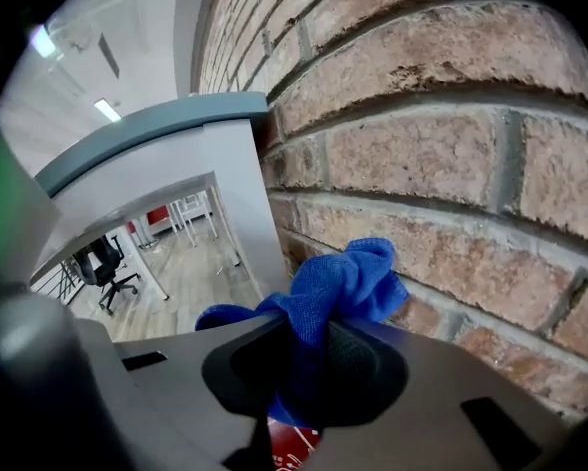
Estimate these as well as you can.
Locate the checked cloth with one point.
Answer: not visible
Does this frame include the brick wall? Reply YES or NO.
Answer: YES
